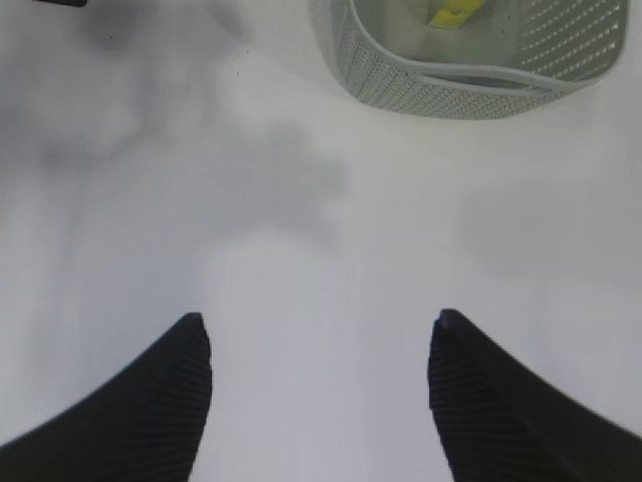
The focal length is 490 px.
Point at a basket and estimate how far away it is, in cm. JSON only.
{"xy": [451, 84], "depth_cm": 24.8}
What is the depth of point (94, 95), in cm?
30.1
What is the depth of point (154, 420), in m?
0.08
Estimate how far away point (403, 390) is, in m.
0.30
